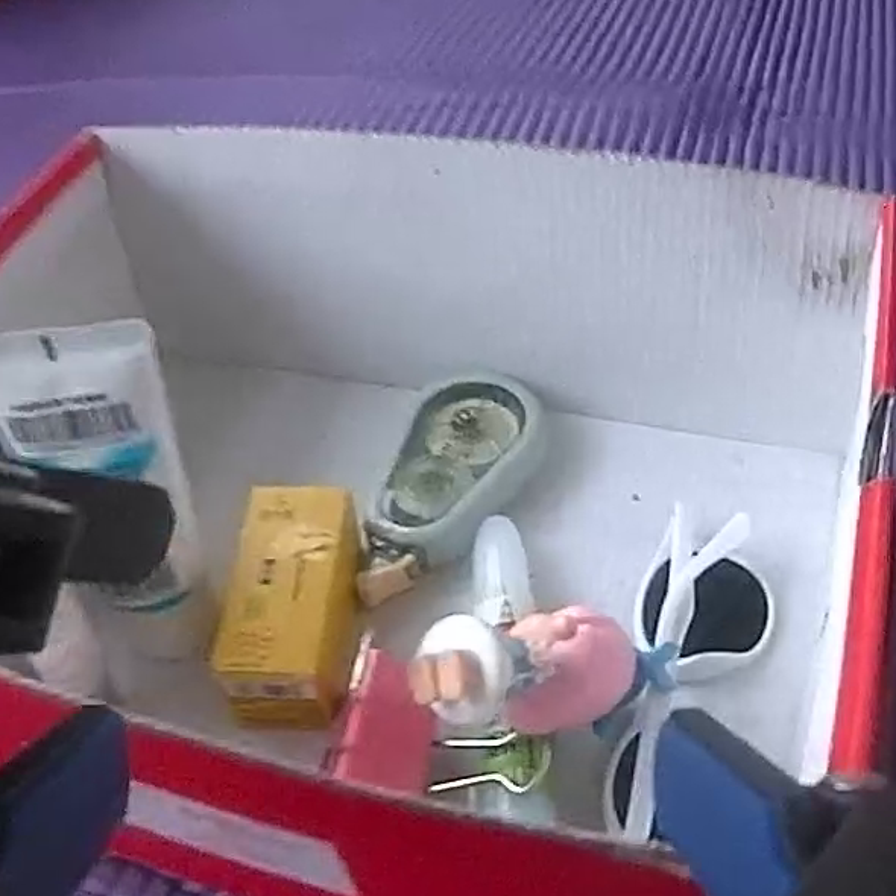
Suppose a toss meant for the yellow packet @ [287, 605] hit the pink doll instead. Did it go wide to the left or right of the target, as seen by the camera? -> right
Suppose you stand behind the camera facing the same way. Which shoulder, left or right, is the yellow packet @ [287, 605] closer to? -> left
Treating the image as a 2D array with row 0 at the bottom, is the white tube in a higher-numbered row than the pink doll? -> yes
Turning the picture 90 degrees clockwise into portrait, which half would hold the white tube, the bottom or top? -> top
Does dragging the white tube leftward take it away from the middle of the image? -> yes
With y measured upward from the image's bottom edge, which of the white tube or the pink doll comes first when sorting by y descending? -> the white tube
